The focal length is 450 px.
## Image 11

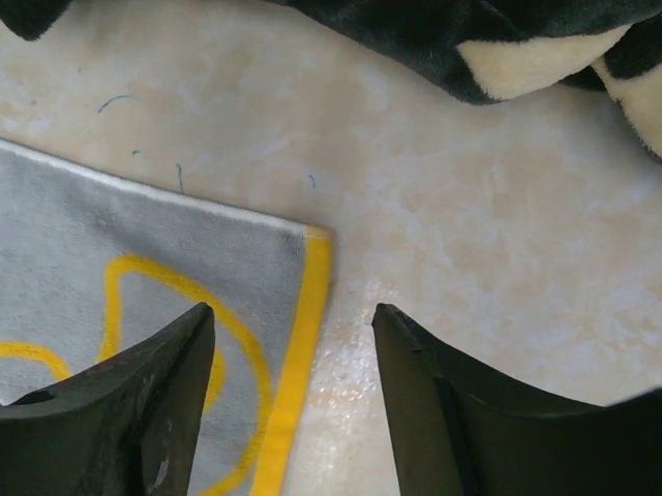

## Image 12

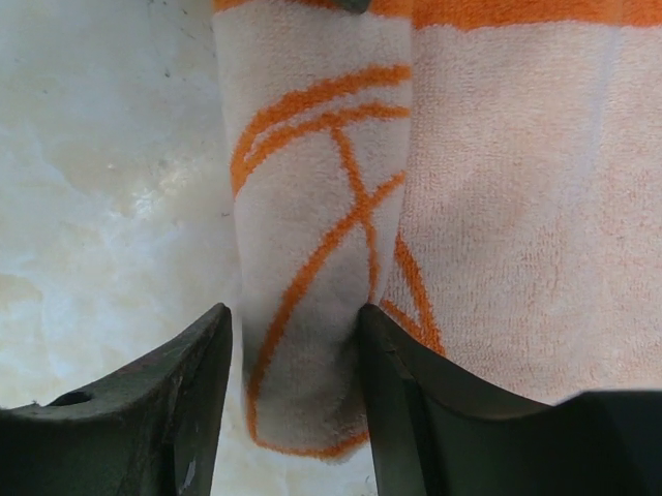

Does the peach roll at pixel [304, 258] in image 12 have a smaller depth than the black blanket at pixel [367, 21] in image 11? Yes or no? yes
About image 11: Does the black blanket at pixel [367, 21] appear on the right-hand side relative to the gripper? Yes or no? yes
